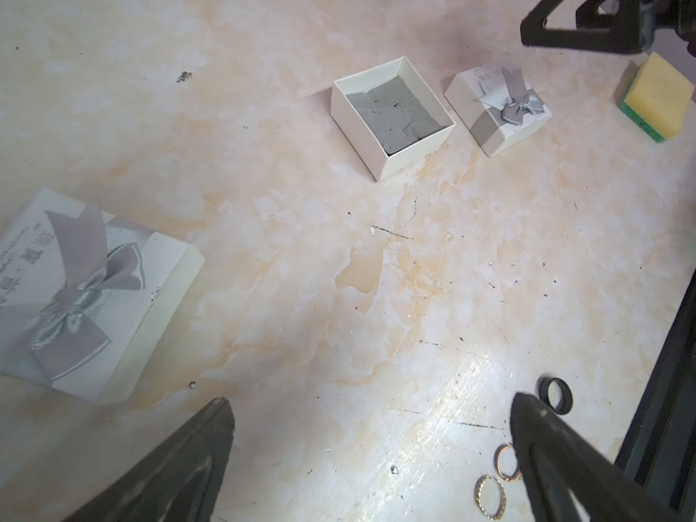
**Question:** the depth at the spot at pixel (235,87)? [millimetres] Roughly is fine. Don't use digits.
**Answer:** Two hundred thirty-two millimetres.

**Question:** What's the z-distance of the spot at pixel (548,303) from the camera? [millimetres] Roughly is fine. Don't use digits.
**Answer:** Two hundred thirty-two millimetres.

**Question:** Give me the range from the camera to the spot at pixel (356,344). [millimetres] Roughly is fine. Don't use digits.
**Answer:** One hundred ninety-four millimetres.

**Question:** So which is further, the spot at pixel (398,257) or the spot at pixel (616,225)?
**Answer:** The spot at pixel (616,225).

